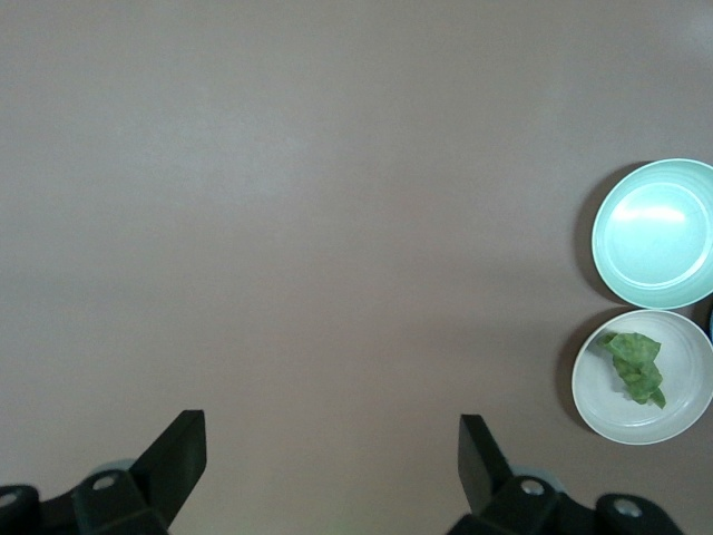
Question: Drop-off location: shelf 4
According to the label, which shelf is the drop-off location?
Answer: Shelf 4

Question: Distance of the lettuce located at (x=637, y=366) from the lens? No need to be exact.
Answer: Roughly 568 millimetres.

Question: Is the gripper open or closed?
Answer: The gripper is open, with its two jaws well apart.

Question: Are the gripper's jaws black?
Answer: Yes, they are.

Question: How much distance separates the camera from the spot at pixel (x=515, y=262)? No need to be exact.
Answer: Roughly 595 millimetres.

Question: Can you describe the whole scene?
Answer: Two round dishes, one pale turquoise and one white, sit at the right side of a plain greyish-beige surface. The white one holds a piece of green leaf, while the turquoise one is empty. Two black gripper jaws reach in from the bottom edge, and most of the surface is bare.

